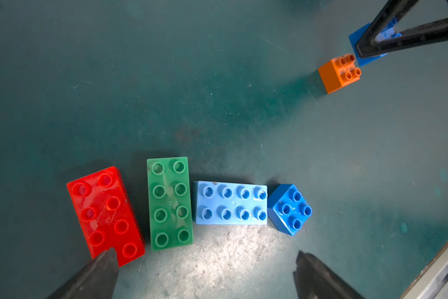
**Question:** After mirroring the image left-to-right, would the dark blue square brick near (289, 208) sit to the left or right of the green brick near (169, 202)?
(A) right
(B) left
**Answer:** B

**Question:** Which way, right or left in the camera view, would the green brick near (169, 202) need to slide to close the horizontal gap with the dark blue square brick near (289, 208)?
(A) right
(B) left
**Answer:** A

